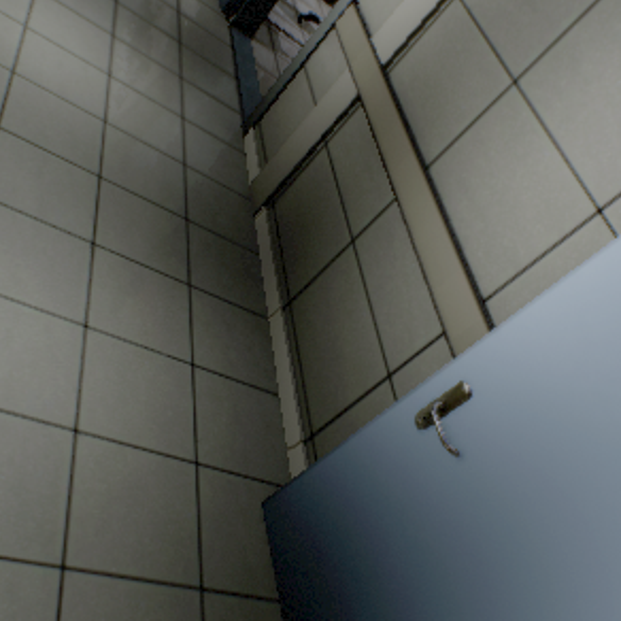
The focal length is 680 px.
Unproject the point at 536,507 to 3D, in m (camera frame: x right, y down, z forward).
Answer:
(0.60, 0.53, 1.81)

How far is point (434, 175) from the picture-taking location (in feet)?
9.73

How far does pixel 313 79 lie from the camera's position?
4.23 meters

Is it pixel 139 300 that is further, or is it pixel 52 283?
pixel 139 300

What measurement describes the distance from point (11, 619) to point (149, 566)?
19.1 inches

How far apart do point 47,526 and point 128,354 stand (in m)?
0.85

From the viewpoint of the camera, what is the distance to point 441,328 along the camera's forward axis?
259 centimetres

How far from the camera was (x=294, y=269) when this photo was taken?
11.8 feet

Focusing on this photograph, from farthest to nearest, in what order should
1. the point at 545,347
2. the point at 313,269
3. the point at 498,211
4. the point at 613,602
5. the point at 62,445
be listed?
1. the point at 313,269
2. the point at 498,211
3. the point at 62,445
4. the point at 545,347
5. the point at 613,602

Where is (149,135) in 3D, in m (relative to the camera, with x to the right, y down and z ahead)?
(-0.93, -1.00, 3.95)

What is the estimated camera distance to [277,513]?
2.60 meters

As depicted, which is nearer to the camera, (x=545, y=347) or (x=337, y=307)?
(x=545, y=347)

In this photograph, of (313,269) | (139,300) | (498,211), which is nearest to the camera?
(498,211)

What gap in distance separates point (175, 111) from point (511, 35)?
2202 mm

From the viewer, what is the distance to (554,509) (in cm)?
177

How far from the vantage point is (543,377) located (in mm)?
1916

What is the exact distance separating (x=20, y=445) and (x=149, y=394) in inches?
23.9

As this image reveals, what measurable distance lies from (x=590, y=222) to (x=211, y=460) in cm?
164

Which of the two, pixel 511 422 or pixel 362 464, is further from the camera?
pixel 362 464

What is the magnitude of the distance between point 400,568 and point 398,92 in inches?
91.0

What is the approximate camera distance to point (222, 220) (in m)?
3.89

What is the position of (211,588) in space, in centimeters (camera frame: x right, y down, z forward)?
(-35, 98, 234)

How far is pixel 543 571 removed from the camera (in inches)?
68.6
